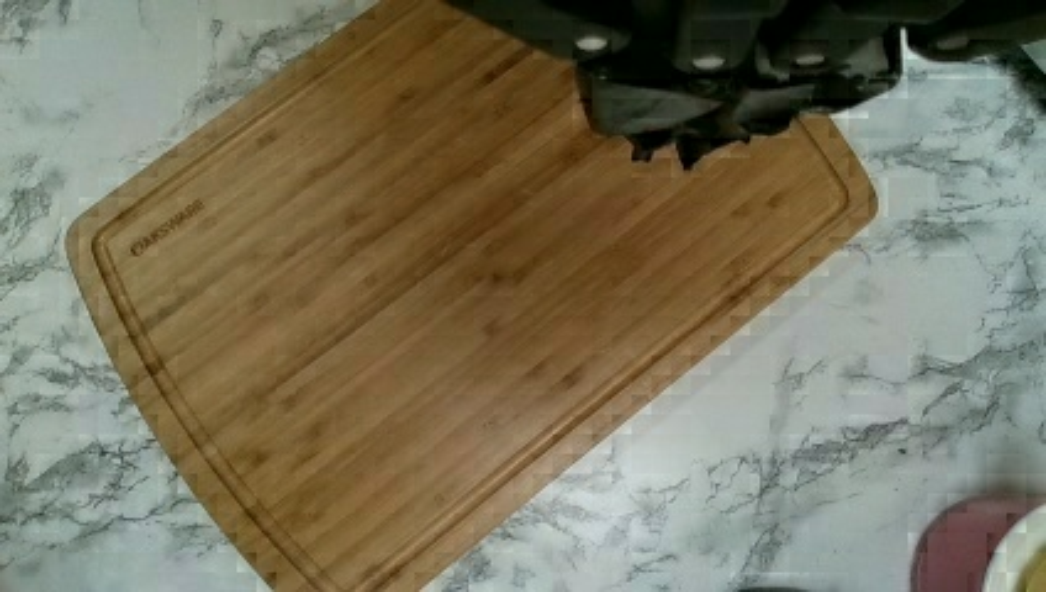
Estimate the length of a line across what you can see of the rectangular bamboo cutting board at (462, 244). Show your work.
Actual size ≈ 29.7 cm
Opposite edges: (310, 51), (611, 433)
Size in the image = √((611 - 310)² + (433 - 51)²) = 486 px
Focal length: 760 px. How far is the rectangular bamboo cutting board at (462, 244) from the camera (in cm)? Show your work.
Depth = focal length · actual size / size in the image = 760 · 29.7 / 486 = 46.4 cm
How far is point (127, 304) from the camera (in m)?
0.450
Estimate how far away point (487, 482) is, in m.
0.423
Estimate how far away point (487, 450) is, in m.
0.425
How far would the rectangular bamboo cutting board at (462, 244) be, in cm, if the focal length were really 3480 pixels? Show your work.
Depth = focal length · actual size / size in the image = 3480 · 29.7 / 486 = 212.7 cm
